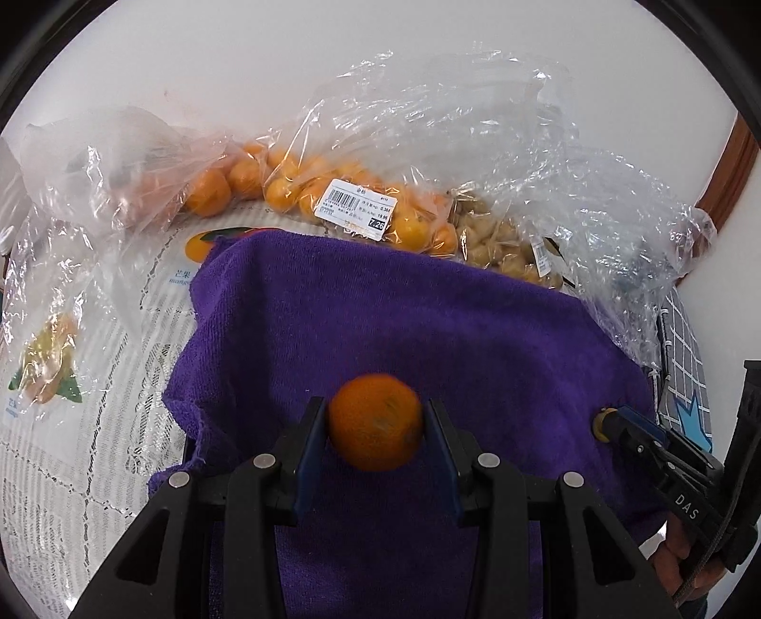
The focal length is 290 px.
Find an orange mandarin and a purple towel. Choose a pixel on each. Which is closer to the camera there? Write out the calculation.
Orange mandarin: pixel (376, 422), depth ≈ 10.2 cm
Purple towel: pixel (404, 324), depth ≈ 18.2 cm
Depths: 10.2 < 18.2
Answer: orange mandarin
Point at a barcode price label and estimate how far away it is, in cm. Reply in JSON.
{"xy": [358, 207], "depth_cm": 21.2}
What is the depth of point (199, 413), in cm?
8.2
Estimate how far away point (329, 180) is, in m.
0.214
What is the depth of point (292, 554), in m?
0.095
